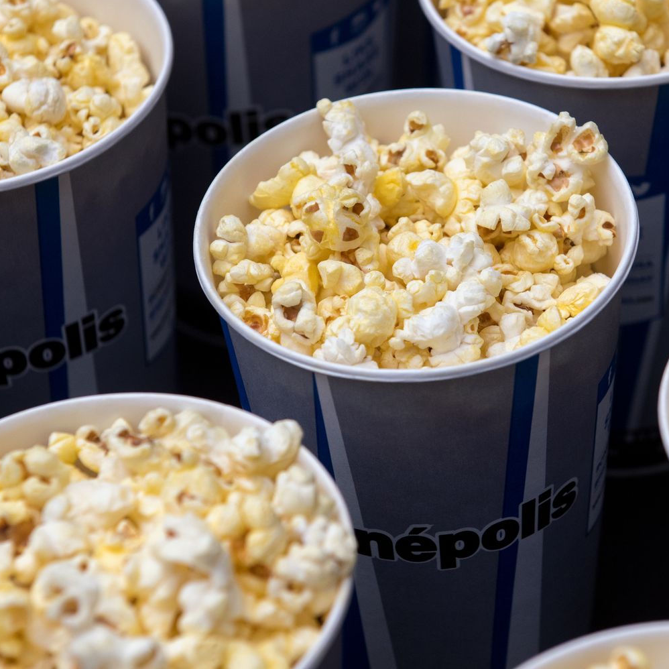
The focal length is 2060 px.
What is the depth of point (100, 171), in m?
0.929
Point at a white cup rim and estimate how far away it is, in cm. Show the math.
Position in the image: (413, 374)
Endpoints: (198, 270), (634, 255)
Apparent size = √((634 − 198)² + (270 − 255)²) = 436 px
Actual size ≈ 17.5 cm
Depth = focal length × actual size / apparent size = 2060 × 17.5 / 436 = 82.7 cm
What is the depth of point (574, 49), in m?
0.958
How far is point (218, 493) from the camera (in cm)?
75.7
